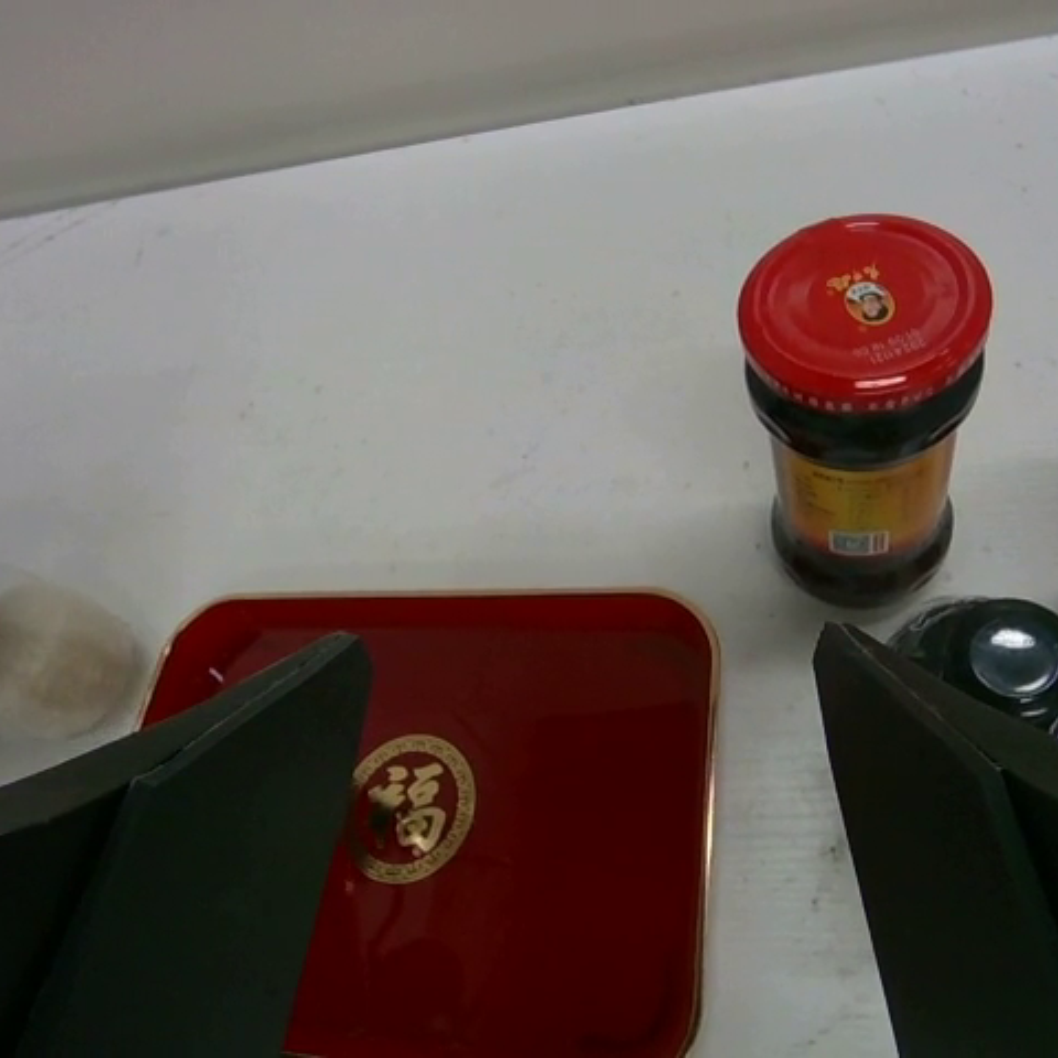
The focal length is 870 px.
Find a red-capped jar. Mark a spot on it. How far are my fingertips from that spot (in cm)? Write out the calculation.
Where the fingertips would meet: pixel (589, 649), depth ≈ 14.9 cm
Red-capped jar: pixel (867, 309), depth ≈ 22.9 cm
Ahead = object depth - fingertip depth = 22.9 - 14.9 = 8.0 cm
Right of the fingertips ≈ 7.1 cm
Down from the fingertips ≈ -7.9 cm
Straight-line distance = sqrt(ahead^2 + right^2 + down^2) = sqrt(8.0^2 + 7.1^2 + (-7.9)^2) = 13.3 cm
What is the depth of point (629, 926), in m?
0.289
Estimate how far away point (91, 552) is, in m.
0.438
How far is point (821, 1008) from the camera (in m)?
0.266
